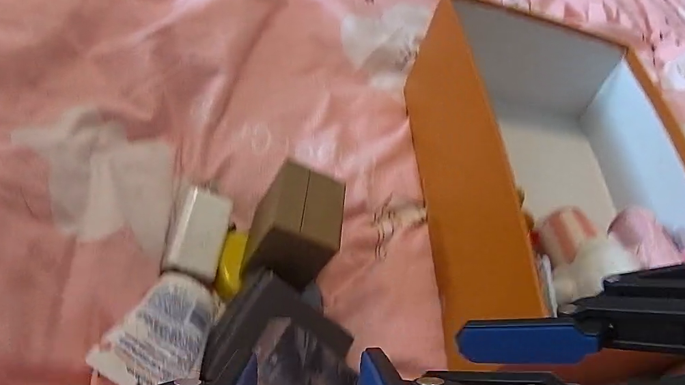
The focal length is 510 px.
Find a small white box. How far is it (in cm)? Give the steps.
Pixel: (199, 235)
Edge pixels: (185, 275), (211, 190)
Size in the image = √((211 - 185)² + (275 - 190)²) = 89 px
Physical size ≈ 5.9 cm
Depth = focal length × physical size / size in the image = 510 × 5.9 / 89 = 33.8 cm
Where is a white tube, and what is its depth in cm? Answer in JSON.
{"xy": [168, 324], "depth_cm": 26.9}
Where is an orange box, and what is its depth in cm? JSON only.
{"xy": [475, 222], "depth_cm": 31.2}
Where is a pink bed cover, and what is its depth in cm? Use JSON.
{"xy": [38, 72], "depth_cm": 30.8}
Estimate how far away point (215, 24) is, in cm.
38.1
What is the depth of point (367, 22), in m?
0.479
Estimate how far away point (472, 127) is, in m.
0.322
